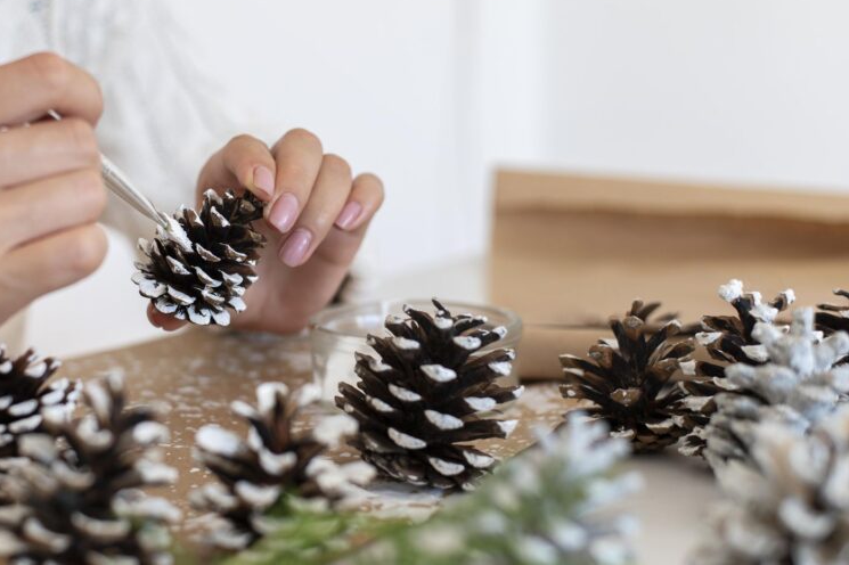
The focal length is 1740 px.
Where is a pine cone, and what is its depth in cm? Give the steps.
Pixel: (431, 399)
Edges: (403, 480), (459, 314)
Size in pixels = sqrt((459 - 403)**2 + (480 - 314)**2) = 175 px
True size ~ 6.0 cm
Distance = focal length * true size / size in pixels = 1740 * 6.0 / 175 = 59.7 cm
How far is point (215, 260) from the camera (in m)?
0.671
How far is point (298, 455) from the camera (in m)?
0.530
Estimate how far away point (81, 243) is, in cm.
57.9
